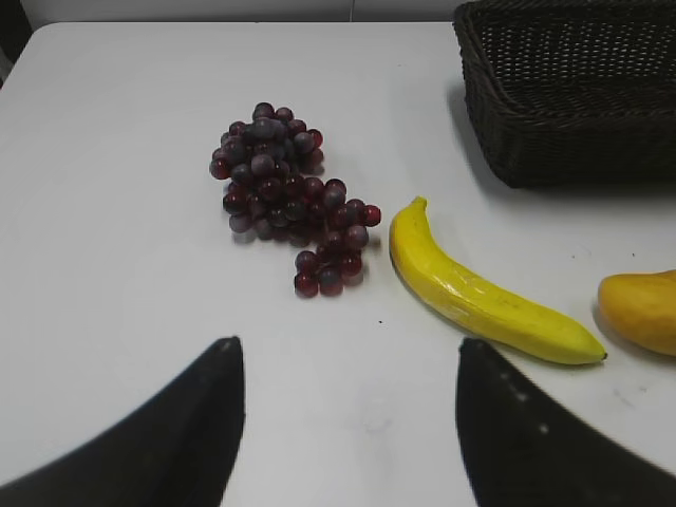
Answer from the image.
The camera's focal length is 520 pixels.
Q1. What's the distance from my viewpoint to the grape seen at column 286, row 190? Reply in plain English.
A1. Looks like 40.6 cm.

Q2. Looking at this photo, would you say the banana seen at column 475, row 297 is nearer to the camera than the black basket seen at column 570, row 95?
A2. yes

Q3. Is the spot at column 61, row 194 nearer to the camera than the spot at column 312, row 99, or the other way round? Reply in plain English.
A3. It looks like the spot at column 61, row 194 is nearer.

